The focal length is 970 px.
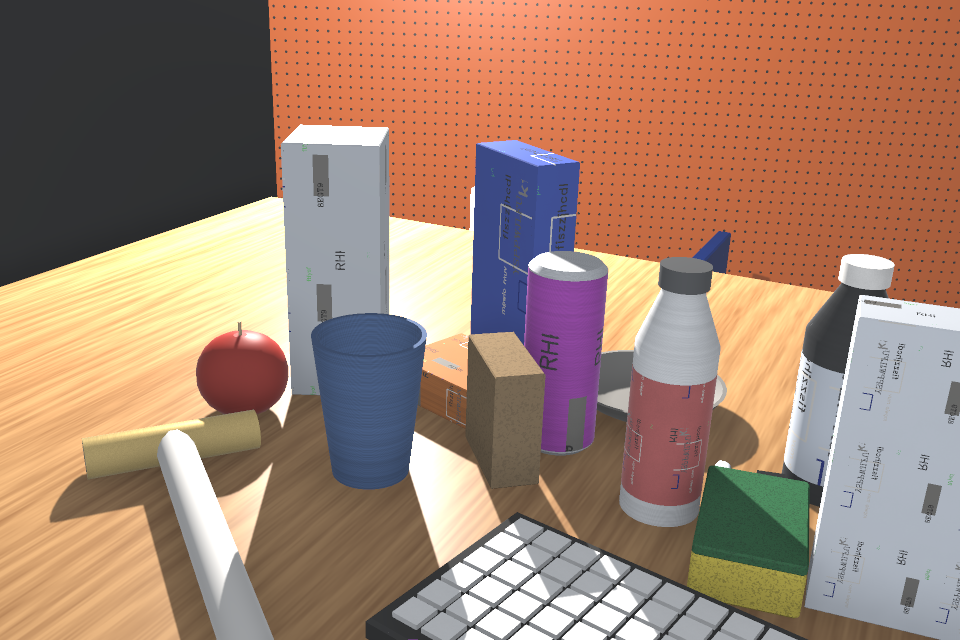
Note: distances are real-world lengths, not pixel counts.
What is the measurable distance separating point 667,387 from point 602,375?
0.215 meters

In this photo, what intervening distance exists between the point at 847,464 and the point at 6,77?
813 mm

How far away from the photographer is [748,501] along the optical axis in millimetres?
560

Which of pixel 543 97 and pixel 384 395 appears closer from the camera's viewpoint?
pixel 384 395

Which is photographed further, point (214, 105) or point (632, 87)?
point (632, 87)

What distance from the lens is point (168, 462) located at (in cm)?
60.3

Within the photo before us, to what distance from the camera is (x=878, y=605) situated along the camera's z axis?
0.508 meters

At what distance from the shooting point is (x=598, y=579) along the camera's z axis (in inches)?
20.24

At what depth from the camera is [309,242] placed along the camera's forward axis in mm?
701

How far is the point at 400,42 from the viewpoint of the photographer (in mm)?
2759

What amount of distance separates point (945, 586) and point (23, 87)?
877 millimetres

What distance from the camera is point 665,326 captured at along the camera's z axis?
55.6 cm

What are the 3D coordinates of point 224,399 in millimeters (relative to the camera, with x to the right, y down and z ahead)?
(-179, 56, 681)

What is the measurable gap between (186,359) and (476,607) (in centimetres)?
41.0

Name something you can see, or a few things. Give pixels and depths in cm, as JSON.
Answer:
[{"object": "sponge", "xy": [752, 541], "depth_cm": 52.2}, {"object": "bottle", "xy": [671, 399], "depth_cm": 56.2}]

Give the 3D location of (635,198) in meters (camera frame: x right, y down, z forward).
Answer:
(0.461, -0.360, 2.875)

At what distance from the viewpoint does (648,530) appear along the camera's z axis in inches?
23.19

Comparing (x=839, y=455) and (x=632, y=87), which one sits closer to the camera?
(x=839, y=455)
